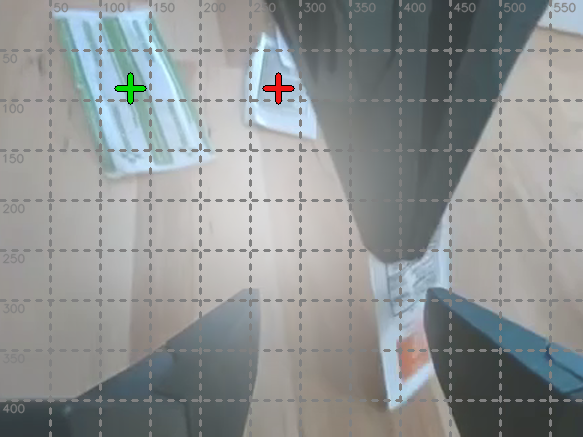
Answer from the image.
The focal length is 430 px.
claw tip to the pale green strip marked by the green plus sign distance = 12.4 cm
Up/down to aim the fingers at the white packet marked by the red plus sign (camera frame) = up
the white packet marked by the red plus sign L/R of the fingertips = left
